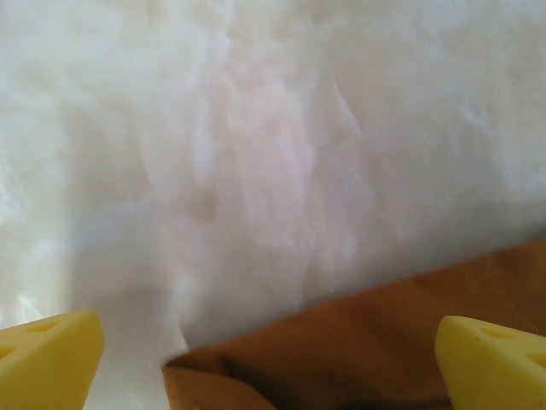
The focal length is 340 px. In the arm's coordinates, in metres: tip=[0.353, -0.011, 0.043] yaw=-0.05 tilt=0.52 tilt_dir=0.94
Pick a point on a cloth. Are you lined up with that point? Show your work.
Cloth: at (359, 350)
Where the gripper would land: (244, 299)
Offset right in the picture ≈ 0.043 m
Offset up in the picture ≈ -0.022 m
Picture right, in the arm's axes = (cos(yaw), sin(yaw)) = (cos(-0.05), sin(-0.05)) = (0.999, -0.050)
Picture up, in the arm's axes = (-sin(yaw), cos(yaw)) = (0.050, 0.999)
Move = offset right × picture right + offset up × picture up = 0.043 × (0.999, -0.050) + (-0.022) × (0.050, 0.999) = (0.042, -0.024) m
Target = tip + move = (0.353, -0.011) + (0.042, -0.024) = (0.395, -0.035) m
Distance to move = √(0.042² + (-0.024)²) = 0.048 m
Lined up (within 0.02 m)? 0.048 ≥ 0.02, so no
